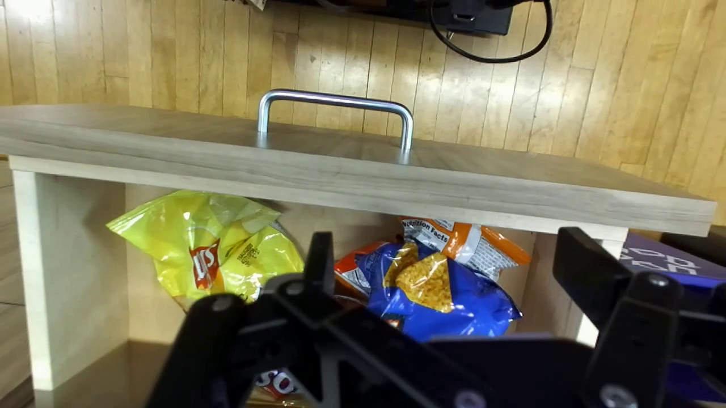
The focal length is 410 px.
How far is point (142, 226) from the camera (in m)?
0.294
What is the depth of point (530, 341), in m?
0.092
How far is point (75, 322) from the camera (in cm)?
30.0
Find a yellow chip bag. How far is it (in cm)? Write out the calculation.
Pixel: (227, 249)
Edges: (155, 274), (276, 210)
Apparent size = √((276 − 155)² + (274 − 210)²) = 137 px
Actual size ≈ 10.5 cm
Distance from the camera = focal length × actual size / apparent size = 410 × 10.5 / 137 = 31.4 cm
